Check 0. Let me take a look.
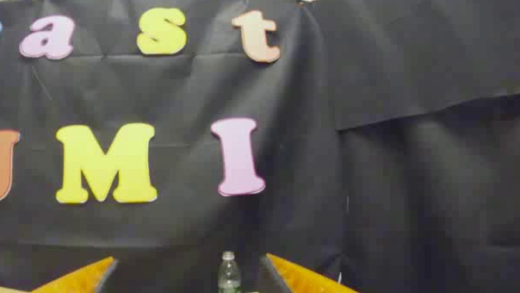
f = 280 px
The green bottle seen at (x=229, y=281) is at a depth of 0.632 m.
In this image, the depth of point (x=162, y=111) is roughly 0.912 m.
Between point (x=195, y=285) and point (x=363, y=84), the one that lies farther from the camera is point (x=363, y=84).
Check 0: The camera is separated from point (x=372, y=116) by 0.944 m.
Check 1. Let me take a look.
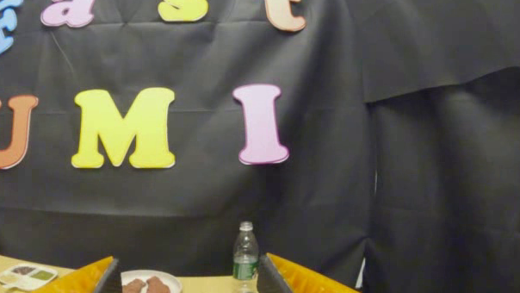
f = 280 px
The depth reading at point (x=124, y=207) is 0.768 m.
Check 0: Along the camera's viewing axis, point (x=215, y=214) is 0.897 m out.
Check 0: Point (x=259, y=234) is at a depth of 0.958 m.
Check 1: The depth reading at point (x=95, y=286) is 0.094 m.
